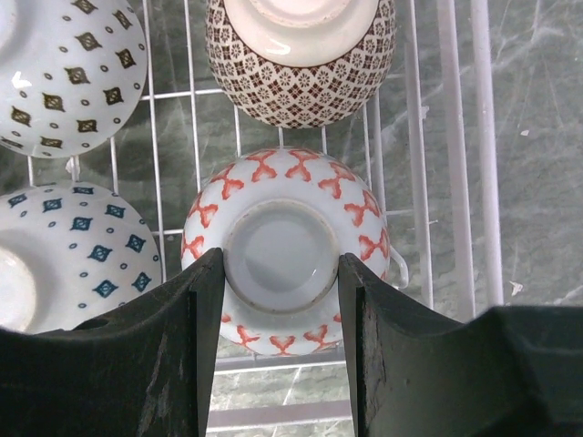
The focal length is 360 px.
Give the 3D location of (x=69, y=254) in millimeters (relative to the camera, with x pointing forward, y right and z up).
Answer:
(175, -113, -19)

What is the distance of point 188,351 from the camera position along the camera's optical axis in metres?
0.09

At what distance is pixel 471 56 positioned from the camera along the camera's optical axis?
0.26m

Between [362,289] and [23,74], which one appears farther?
[23,74]

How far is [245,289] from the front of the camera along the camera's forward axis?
0.15 metres

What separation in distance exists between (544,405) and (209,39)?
0.21 metres

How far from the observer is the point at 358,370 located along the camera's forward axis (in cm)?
10.0

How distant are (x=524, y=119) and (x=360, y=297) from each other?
242mm

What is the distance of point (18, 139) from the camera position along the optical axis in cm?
19.6

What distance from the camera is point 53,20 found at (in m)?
0.17

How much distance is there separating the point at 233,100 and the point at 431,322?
0.18 meters

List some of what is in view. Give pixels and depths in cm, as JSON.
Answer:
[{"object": "blue-diamond bowl", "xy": [64, 255], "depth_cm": 17.3}, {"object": "tan-brown bowl", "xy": [301, 59], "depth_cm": 17.0}, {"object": "red-patterned bowl", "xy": [282, 187], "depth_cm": 15.9}]

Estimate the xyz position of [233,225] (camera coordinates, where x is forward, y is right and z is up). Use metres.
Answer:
(0.157, -0.028, -0.004)

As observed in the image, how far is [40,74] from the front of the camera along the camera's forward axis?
6.92 inches

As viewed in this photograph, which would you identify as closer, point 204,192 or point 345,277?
point 345,277

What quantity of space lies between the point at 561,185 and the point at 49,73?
1.096 ft

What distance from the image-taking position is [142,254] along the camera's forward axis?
20.5 centimetres

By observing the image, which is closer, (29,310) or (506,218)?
(29,310)
